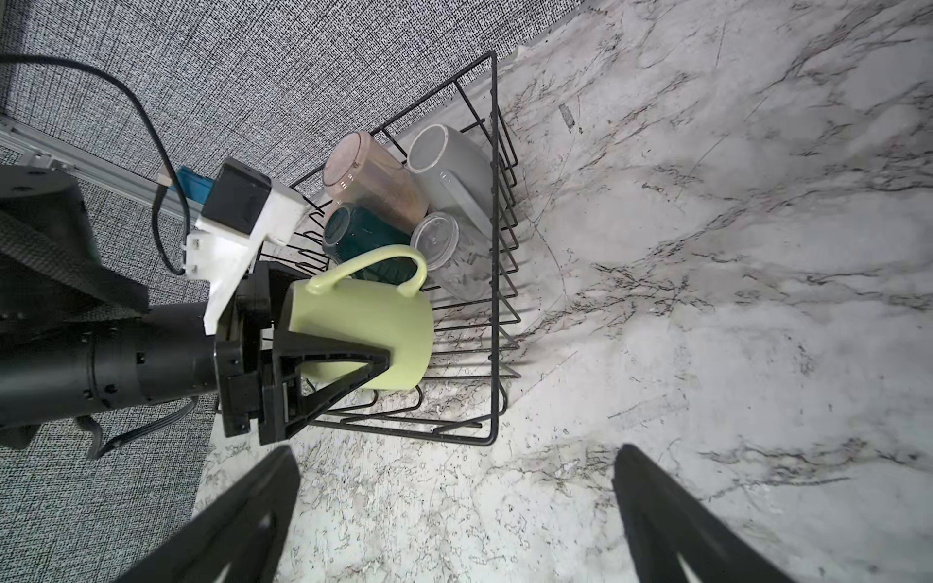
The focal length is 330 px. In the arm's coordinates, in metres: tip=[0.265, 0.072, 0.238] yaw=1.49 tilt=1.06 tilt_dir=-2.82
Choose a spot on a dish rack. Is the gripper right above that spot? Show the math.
Dish rack: pixel (495, 354)
Spot straight below the gripper: (614, 456)
Offset right in the image ≈ -0.039 m
Offset up in the image ≈ 0.058 m
Image right, in the arm's axes = (cos(yaw), sin(yaw)) = (cos(1.49), sin(1.49)) = (0.081, 0.997)
Image up, in the arm's axes = (-sin(yaw), cos(yaw)) = (-0.997, 0.081)
Move = offset right × image right + offset up × image up = -0.039 × (0.081, 0.997) + 0.058 × (-0.997, 0.081) = (-0.061, -0.034) m
Goal = tip + move = (0.265, 0.072) + (-0.061, -0.034) = (0.204, 0.038) m
Distance to move = √((-0.061)² + (-0.034)²) = 0.070 m
Lined up (within 0.02 m)? 0.070 ≥ 0.02, so no
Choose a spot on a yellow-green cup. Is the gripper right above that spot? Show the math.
Yellow-green cup: pixel (404, 322)
Spot straight below the gripper: (614, 456)
Offset right in the image ≈ -0.102 m
Offset up in the image ≈ 0.087 m
Image right, in the arm's axes = (cos(yaw), sin(yaw)) = (cos(1.49), sin(1.49)) = (0.081, 0.997)
Image up, in the arm's axes = (-sin(yaw), cos(yaw)) = (-0.997, 0.081)
Move = offset right × image right + offset up × image up = -0.102 × (0.081, 0.997) + 0.087 × (-0.997, 0.081) = (-0.095, -0.095) m
Goal = tip + move = (0.265, 0.072) + (-0.095, -0.095) = (0.170, -0.023) m
Distance to move = √((-0.095)² + (-0.095)²) = 0.134 m
Lined up (within 0.02 m)? 0.134 ≥ 0.02, so no
